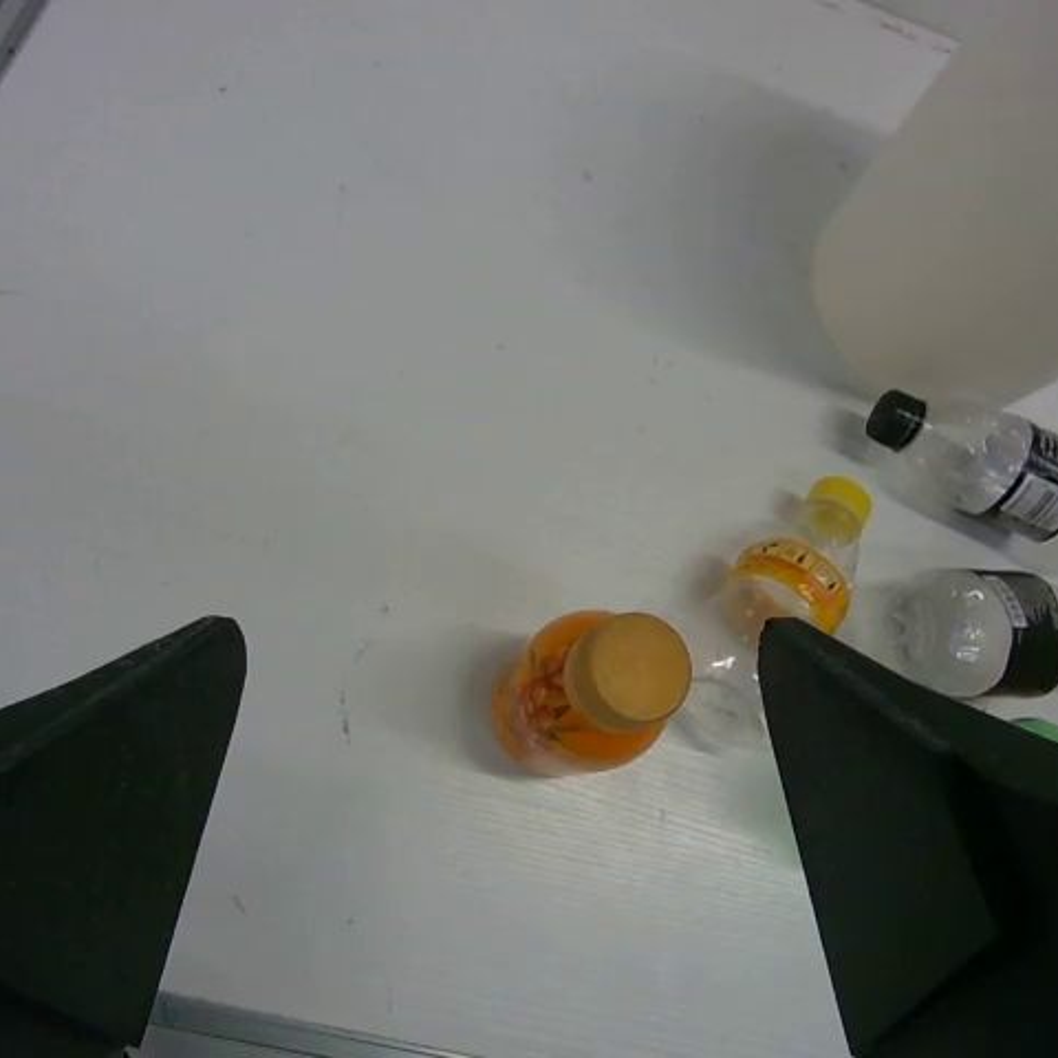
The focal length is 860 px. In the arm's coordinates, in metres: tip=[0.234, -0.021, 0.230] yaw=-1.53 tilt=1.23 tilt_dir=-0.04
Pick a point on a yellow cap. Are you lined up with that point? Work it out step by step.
Yellow cap: at (631, 671)
Going straight down, the gripper lands at: (402, 757)
Gap right in the picture ≈ 0.066 m
Gap up in the picture ≈ 0.018 m
Picture right, in the arm's axes = (cos(yaw), sin(yaw)) = (cos(-1.53), sin(-1.53)) = (0.041, -0.999)
Picture up, in the arm's axes = (-sin(yaw), cos(yaw)) = (0.999, 0.041)
Move = gap right * picture right + gap up * picture up = 0.066 * (0.041, -0.999) + 0.018 * (0.999, 0.041) = (0.021, -0.065) m
New position = tip + move = (0.234, -0.021) + (0.021, -0.065) = (0.255, -0.086) m
Length of the move = sqrt(0.021^2 + (-0.065)^2) = 0.068 m
Lined up (within 0.02 m)? 0.068 >= 0.02, so no
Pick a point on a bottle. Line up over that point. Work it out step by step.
Bottle: at (990, 463)
Going straight down, the gripper lands at: (402, 757)
Gap right in the picture ≈ 0.293 m
Gap up in the picture ≈ 0.148 m
Picture right, in the arm's axes = (cos(yaw), sin(yaw)) = (cos(-1.53), sin(-1.53)) = (0.041, -0.999)
Picture up, in the arm's axes = (-sin(yaw), cos(yaw)) = (0.999, 0.041)
Move = gap right * picture right + gap up * picture up = 0.293 * (0.041, -0.999) + 0.148 * (0.999, 0.041) = (0.160, -0.287) m
New position = tip + move = (0.234, -0.021) + (0.160, -0.287) = (0.394, -0.308) m
Length of the move = sqrt(0.160^2 + (-0.287)^2) = 0.329 m
Lined up before the move (within 0.02 m)? 0.329 >= 0.02, so no
